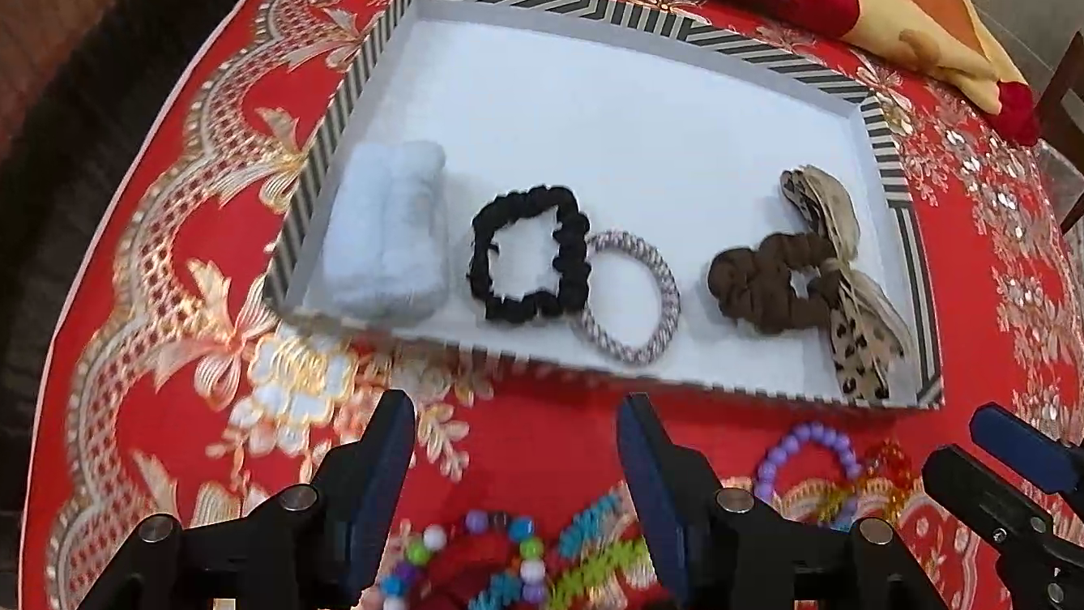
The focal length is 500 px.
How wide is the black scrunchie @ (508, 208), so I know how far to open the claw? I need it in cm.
Close to 5.1 centimetres.
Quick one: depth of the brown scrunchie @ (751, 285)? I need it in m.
I'd say 0.209 metres.
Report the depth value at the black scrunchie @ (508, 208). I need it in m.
It's 0.227 metres away.
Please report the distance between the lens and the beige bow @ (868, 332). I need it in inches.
Somewhere near 7.6 inches.
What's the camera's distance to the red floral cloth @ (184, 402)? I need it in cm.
The red floral cloth @ (184, 402) sits about 19.8 centimetres away.
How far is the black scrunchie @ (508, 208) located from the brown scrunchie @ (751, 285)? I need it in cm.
Best guess: 11.7 centimetres.
